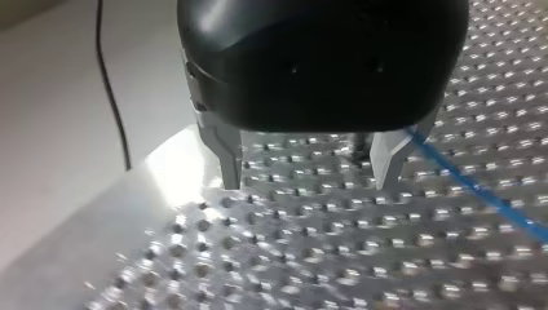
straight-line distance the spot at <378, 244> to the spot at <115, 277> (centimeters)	13.8
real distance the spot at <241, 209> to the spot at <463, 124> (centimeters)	15.7
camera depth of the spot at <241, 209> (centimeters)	22.9
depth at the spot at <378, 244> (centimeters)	20.5
